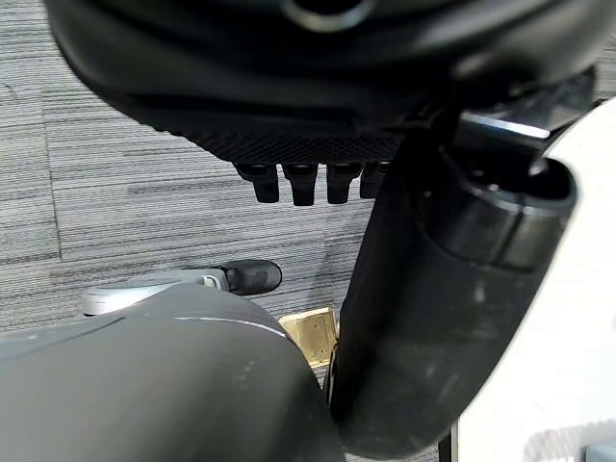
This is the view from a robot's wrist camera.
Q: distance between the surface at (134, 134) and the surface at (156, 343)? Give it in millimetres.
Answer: 608 millimetres
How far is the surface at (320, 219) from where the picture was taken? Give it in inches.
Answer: 24 inches
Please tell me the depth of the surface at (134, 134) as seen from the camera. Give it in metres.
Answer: 0.56 metres
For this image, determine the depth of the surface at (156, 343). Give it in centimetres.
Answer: 9 centimetres
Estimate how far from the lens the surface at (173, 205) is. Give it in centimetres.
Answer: 56 centimetres
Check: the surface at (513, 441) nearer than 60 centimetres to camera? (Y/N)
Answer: Y
